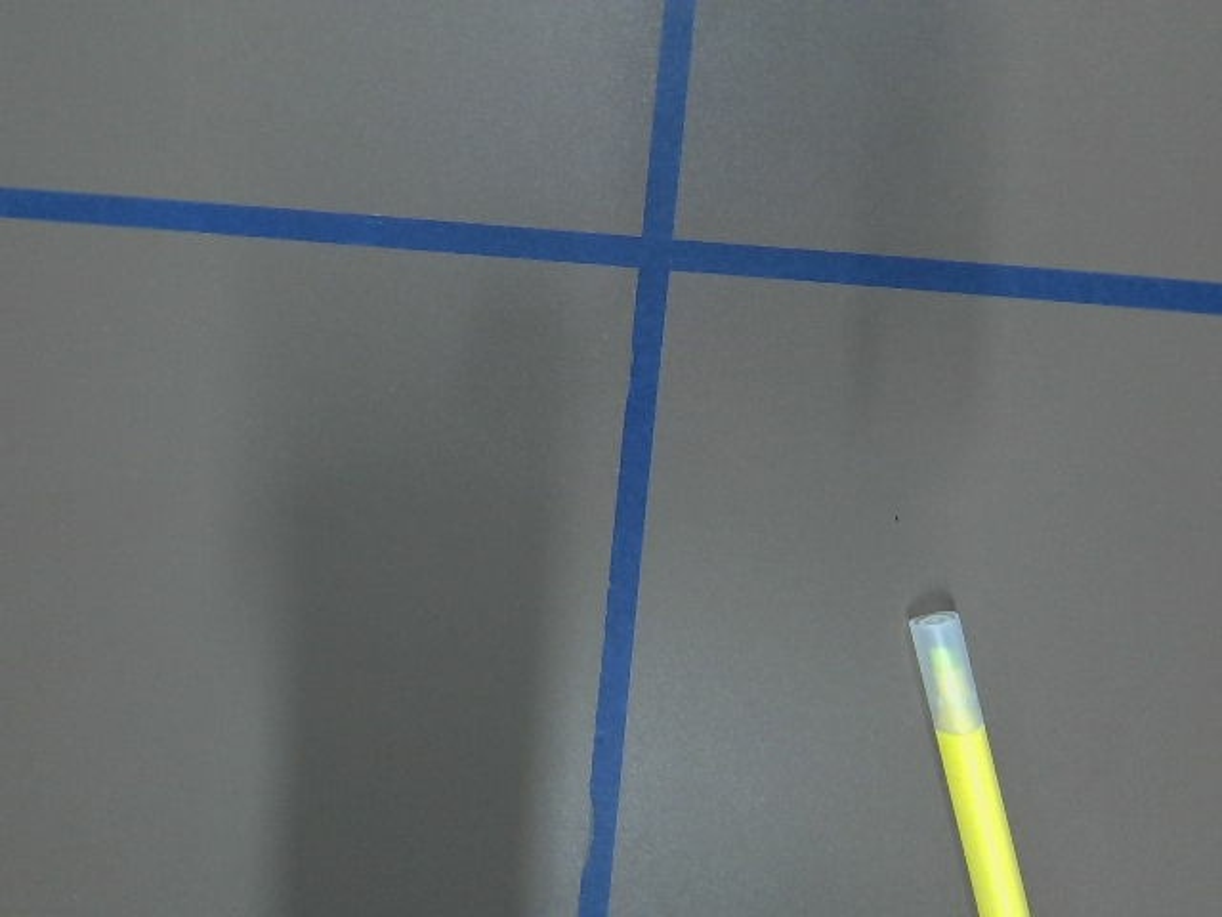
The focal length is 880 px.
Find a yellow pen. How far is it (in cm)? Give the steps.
Pixel: (948, 679)
Edges: (946, 772), (992, 761)
Size in pixels = sqrt((992 - 946)**2 + (772 - 761)**2) = 47 px
True size ~ 1.5 cm
Distance from the camera = focal length * true size / size in pixels = 880 * 1.5 / 47 = 28.1 cm
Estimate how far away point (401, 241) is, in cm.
29.3
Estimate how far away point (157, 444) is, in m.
0.300
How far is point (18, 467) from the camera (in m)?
0.302
